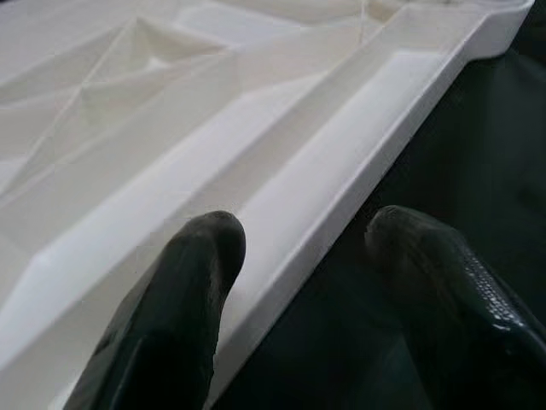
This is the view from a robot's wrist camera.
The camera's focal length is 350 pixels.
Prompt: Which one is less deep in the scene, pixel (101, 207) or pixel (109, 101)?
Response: Pixel (101, 207)

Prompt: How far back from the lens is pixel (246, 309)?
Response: About 11.6 cm

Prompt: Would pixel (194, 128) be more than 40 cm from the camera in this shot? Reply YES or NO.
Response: NO

